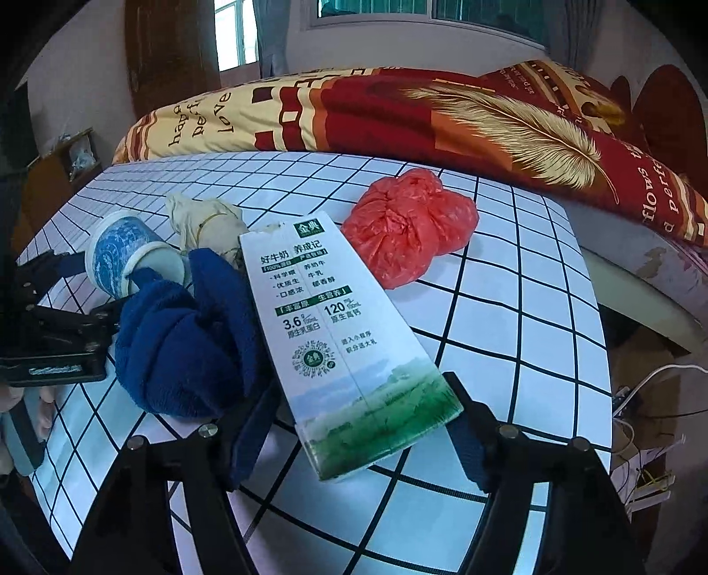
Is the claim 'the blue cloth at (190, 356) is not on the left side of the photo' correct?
no
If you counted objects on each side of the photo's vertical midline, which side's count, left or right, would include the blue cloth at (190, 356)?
left
